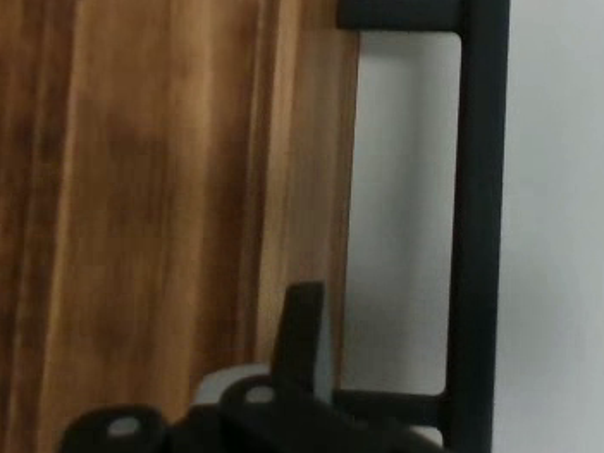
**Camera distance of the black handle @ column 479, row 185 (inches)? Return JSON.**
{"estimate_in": 12.5}

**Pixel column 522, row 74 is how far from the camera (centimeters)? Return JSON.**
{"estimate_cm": 38.0}

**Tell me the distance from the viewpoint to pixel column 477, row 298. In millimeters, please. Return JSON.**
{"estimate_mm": 315}

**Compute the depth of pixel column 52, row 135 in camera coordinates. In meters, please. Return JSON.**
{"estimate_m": 0.278}

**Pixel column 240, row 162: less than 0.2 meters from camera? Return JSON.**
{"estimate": false}

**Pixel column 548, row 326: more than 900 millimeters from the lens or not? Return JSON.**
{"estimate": false}

